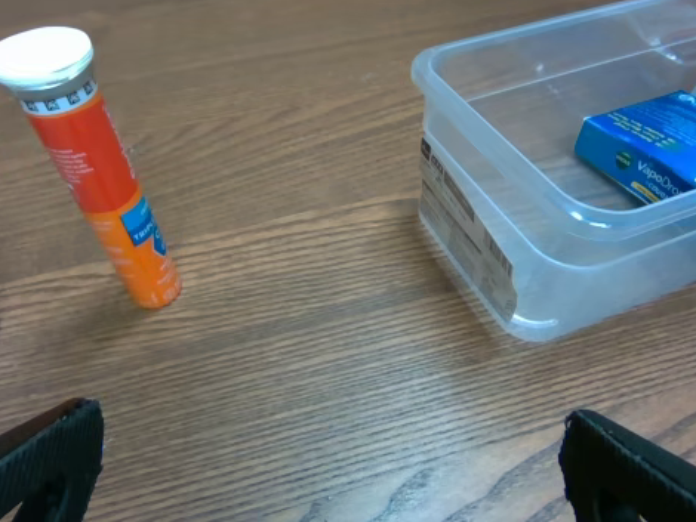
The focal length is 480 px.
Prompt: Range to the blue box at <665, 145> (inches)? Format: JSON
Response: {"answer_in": 11.0}

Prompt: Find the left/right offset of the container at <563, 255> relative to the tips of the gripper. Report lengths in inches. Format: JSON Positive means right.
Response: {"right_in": 3.7}

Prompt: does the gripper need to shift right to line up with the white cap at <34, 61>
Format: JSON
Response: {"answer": false}

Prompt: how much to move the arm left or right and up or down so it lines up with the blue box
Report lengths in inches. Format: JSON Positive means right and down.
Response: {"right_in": 7.7, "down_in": -0.3}

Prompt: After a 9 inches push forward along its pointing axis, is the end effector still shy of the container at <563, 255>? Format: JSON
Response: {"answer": false}

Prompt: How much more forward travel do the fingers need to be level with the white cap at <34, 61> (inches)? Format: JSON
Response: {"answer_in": 3.9}

